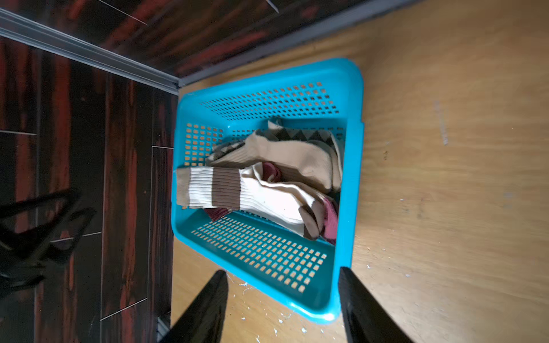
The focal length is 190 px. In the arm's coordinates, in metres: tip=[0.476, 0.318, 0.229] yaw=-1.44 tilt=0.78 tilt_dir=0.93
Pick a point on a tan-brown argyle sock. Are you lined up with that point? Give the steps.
Tan-brown argyle sock: pixel (303, 134)
Going straight down, the gripper lands at: (346, 231)
Offset right in the picture ≈ -0.092 m
Offset up in the picture ≈ 0.117 m
Picture right, in the arm's axes = (cos(yaw), sin(yaw)) = (cos(-1.44), sin(-1.44)) = (0.130, -0.991)
Picture up, in the arm's axes = (-sin(yaw), cos(yaw)) = (0.991, 0.130)
Move = offset right * picture right + offset up * picture up = -0.092 * (0.130, -0.991) + 0.117 * (0.991, 0.130) = (0.104, 0.106) m
Goal = tip + move = (0.476, 0.318) + (0.104, 0.106) = (0.580, 0.424) m
Length of the move = sqrt(0.104^2 + 0.106^2) = 0.148 m
Lined up (within 0.02 m)? 0.148 >= 0.02, so no
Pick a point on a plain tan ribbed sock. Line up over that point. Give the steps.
Plain tan ribbed sock: pixel (297, 161)
Going straight down, the gripper lands at: (346, 231)
Offset right in the picture ≈ -0.090 m
Offset up in the picture ≈ 0.074 m
Picture right, in the arm's axes = (cos(yaw), sin(yaw)) = (cos(-1.44), sin(-1.44)) = (0.130, -0.991)
Picture up, in the arm's axes = (-sin(yaw), cos(yaw)) = (0.991, 0.130)
Move = offset right * picture right + offset up * picture up = -0.090 * (0.130, -0.991) + 0.074 * (0.991, 0.130) = (0.062, 0.099) m
Goal = tip + move = (0.476, 0.318) + (0.062, 0.099) = (0.538, 0.417) m
Length of the move = sqrt(0.062^2 + 0.099^2) = 0.117 m
Lined up already (within 0.02 m)? 0.117 >= 0.02, so no
